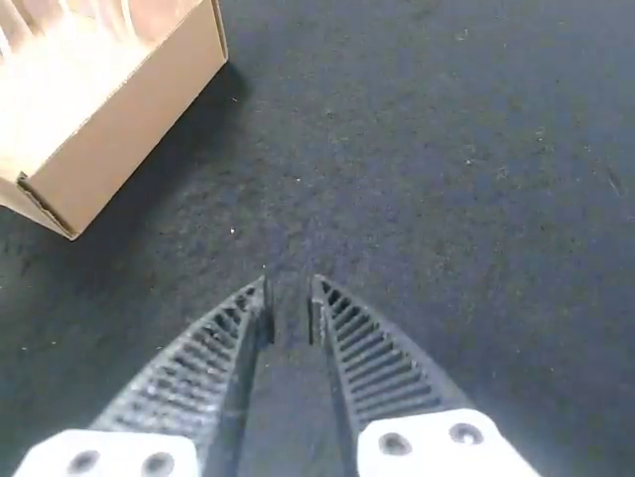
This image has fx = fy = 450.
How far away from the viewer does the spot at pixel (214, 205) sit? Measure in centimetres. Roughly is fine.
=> 23 centimetres
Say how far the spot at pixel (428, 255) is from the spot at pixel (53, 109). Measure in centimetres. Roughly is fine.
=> 23 centimetres
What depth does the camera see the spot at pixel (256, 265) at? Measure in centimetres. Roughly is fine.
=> 21 centimetres
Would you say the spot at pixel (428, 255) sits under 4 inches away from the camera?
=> no
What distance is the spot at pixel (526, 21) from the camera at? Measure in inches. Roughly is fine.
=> 12 inches
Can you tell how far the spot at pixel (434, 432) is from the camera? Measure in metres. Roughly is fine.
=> 0.08 metres
